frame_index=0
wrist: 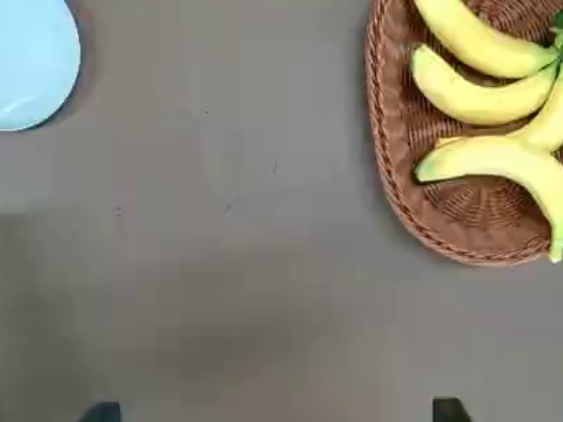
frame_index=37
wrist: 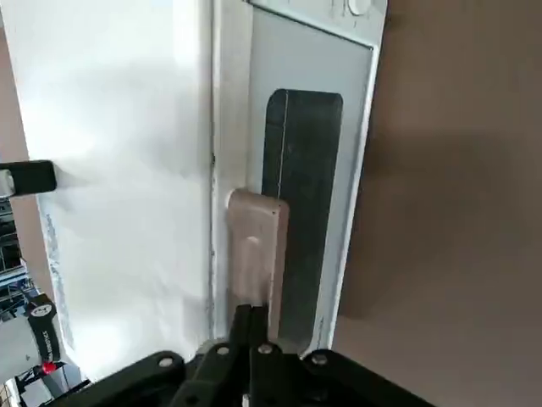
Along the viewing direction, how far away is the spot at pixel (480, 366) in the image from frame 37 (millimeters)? 265
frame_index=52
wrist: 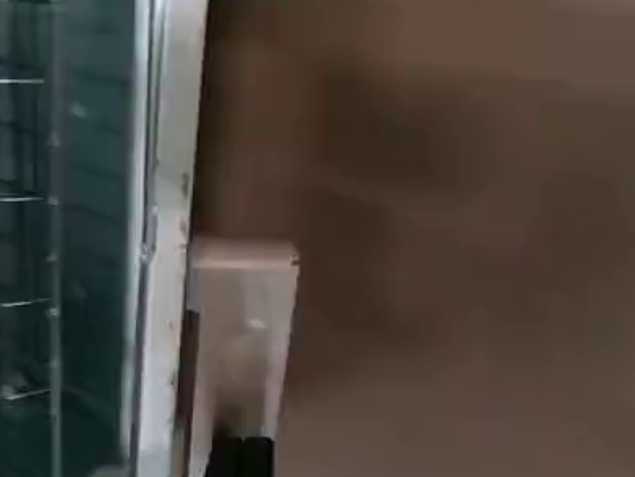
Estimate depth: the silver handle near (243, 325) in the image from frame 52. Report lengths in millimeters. 151
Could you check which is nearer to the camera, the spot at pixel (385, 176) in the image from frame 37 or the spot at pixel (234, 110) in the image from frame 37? spot at pixel (234, 110) in the image from frame 37
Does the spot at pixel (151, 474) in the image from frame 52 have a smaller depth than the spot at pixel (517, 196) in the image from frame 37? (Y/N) Y
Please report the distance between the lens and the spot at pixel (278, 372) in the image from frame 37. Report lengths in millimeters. 93
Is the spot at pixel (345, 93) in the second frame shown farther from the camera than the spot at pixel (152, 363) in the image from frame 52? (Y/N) Y
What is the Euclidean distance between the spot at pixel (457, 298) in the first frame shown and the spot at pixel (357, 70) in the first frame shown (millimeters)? 282
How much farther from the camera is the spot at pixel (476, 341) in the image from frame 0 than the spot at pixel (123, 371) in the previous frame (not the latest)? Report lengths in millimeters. 496
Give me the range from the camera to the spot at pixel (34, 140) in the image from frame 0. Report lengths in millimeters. 617
